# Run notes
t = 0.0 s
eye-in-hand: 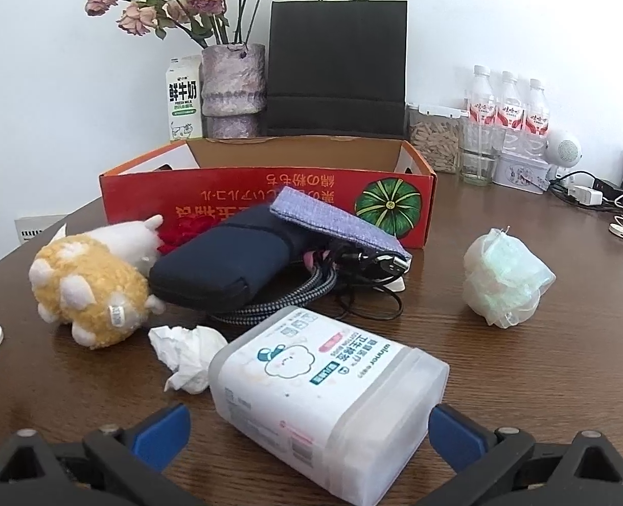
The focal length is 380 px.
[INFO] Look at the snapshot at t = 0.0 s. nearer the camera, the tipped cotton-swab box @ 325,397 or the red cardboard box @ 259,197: the tipped cotton-swab box
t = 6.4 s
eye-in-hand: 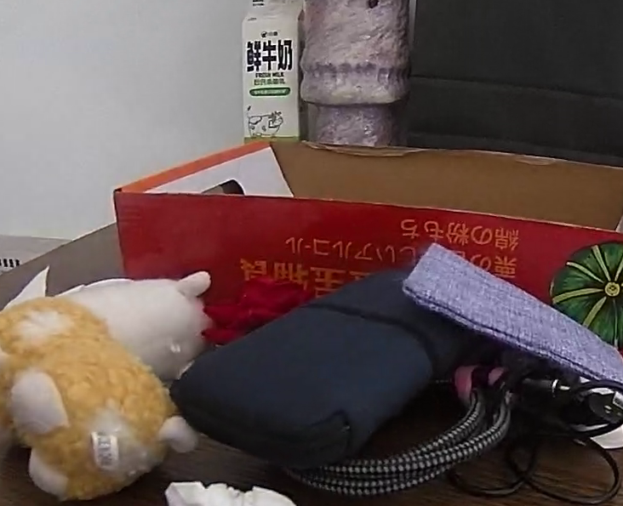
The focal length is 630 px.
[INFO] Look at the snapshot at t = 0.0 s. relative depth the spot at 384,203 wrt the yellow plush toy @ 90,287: 14.3 cm
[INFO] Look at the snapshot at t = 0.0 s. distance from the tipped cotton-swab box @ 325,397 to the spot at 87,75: 108.8 cm
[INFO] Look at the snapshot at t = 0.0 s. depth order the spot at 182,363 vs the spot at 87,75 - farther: the spot at 87,75
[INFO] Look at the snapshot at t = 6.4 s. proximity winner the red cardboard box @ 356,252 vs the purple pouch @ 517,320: the purple pouch
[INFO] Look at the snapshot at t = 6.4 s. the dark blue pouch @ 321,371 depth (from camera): 21.0 cm
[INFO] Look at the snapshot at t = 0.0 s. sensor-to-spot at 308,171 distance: 33.0 cm
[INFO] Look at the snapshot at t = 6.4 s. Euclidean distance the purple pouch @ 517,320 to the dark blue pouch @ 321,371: 8.4 cm
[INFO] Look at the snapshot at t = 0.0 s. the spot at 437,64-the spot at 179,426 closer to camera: the spot at 179,426
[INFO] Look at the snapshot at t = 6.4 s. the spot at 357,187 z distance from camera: 57.2 cm
